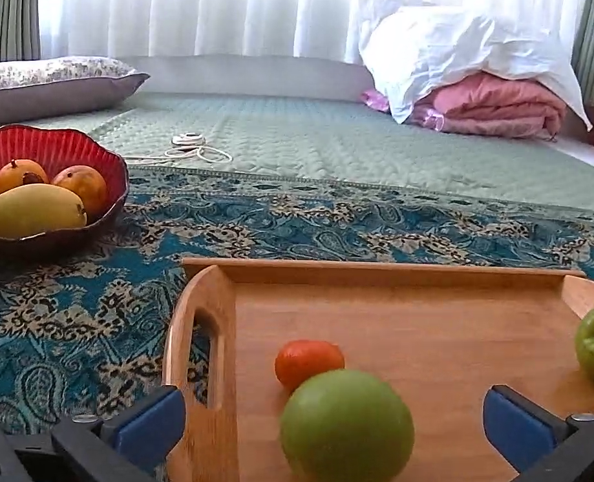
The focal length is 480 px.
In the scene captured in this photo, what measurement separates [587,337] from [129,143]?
33.00 inches

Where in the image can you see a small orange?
(308, 363)

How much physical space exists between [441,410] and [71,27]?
1.779m

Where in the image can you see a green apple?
(347, 432)

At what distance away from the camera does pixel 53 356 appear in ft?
0.931

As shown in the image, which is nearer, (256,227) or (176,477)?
(176,477)

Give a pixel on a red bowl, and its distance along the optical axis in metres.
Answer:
(30,142), 0.510 metres

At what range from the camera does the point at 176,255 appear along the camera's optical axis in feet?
1.385

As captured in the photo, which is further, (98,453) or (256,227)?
(256,227)

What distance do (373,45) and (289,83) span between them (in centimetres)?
33.7

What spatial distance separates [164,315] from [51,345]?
8.5 cm

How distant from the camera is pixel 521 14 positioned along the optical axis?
62.35 inches

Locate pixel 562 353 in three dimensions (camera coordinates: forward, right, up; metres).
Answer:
(0.320, 0.200, -0.084)

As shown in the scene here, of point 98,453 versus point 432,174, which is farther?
point 432,174

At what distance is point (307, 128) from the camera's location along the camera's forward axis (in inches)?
44.83

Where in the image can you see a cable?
(192, 150)

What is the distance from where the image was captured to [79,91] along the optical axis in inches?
46.50

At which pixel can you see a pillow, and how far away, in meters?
(30, 88), 1.095 meters

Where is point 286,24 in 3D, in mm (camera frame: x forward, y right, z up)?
(1578, -47, 759)

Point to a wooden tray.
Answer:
(405,311)

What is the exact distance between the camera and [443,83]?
1344 mm

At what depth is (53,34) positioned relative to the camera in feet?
4.934

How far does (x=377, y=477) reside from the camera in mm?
185
